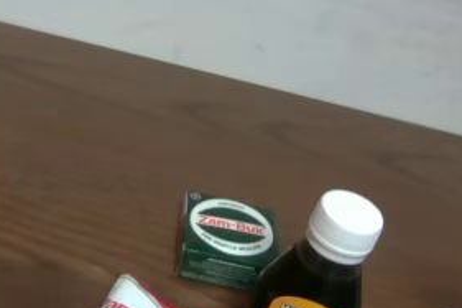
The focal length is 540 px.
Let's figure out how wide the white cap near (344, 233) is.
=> 3 cm
